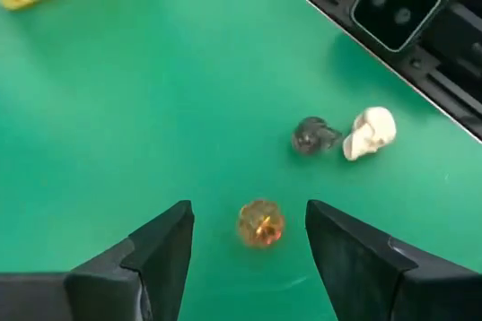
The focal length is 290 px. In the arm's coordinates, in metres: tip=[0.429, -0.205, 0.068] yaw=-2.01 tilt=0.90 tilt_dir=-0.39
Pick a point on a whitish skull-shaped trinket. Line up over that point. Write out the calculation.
Whitish skull-shaped trinket: at (371, 133)
Spot straight below the gripper: (248, 244)
Error right in the picture ≈ 0.069 m
Error up in the picture ≈ 0.057 m
Picture right, in the arm's axes = (cos(yaw), sin(yaw)) = (cos(-2.01), sin(-2.01)) = (-0.425, -0.905)
Picture up, in the arm's axes = (-sin(yaw), cos(yaw)) = (0.905, -0.425)
Move = error right × picture right + error up × picture up = 0.069 × (-0.425, -0.905) + 0.057 × (0.905, -0.425) = (0.022, -0.087) m
New position = tip + move = (0.429, -0.205) + (0.022, -0.087) = (0.451, -0.292) m
Distance to move = √(0.022² + (-0.087)²) = 0.090 m
Lined up before the move (within 0.02 m)? 0.090 ≥ 0.02, so no
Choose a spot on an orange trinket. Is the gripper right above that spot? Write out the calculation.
Orange trinket: at (259, 223)
Spot straight below the gripper: (248, 244)
Error right in the picture ≈ 0.006 m
Error up in the picture ≈ 0.009 m
Picture right, in the arm's axes = (cos(yaw), sin(yaw)) = (cos(-2.01), sin(-2.01)) = (-0.425, -0.905)
Picture up, in the arm's axes = (-sin(yaw), cos(yaw)) = (0.905, -0.425)
Move = error right × picture right + error up × picture up = 0.006 × (-0.425, -0.905) + 0.009 × (0.905, -0.425) = (0.006, -0.009) m
New position = tip + move = (0.429, -0.205) + (0.006, -0.009) = (0.435, -0.214) m
Distance to move = √(0.006² + (-0.009)²) = 0.011 m
Lined up (within 0.02 m)? 0.011 < 0.02, so yes
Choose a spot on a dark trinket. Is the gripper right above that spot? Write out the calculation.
Dark trinket: at (314, 135)
Spot straight below the gripper: (248, 244)
Error right in the picture ≈ 0.039 m
Error up in the picture ≈ 0.057 m
Picture right, in the arm's axes = (cos(yaw), sin(yaw)) = (cos(-2.01), sin(-2.01)) = (-0.425, -0.905)
Picture up, in the arm's axes = (-sin(yaw), cos(yaw)) = (0.905, -0.425)
Move = error right × picture right + error up × picture up = 0.039 × (-0.425, -0.905) + 0.057 × (0.905, -0.425) = (0.035, -0.060) m
New position = tip + move = (0.429, -0.205) + (0.035, -0.060) = (0.464, -0.265) m
Distance to move = √(0.035² + (-0.060)²) = 0.069 m
Lined up (within 0.02 m)? 0.069 ≥ 0.02, so no
